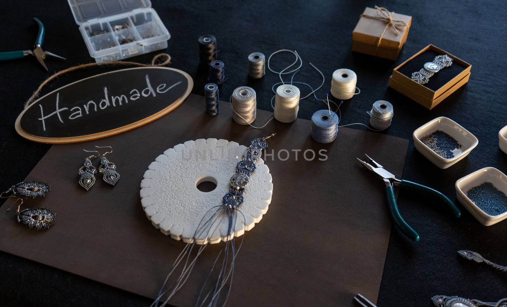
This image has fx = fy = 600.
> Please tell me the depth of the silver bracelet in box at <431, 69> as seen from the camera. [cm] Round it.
roughly 73 cm
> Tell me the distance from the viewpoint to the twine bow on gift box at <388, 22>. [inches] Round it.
roughly 31 in
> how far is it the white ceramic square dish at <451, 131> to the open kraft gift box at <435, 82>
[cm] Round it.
roughly 8 cm
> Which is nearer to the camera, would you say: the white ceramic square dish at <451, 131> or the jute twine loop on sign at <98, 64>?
the white ceramic square dish
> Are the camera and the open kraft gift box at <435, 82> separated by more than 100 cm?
nope
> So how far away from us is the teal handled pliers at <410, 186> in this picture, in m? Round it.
roughly 0.63 m
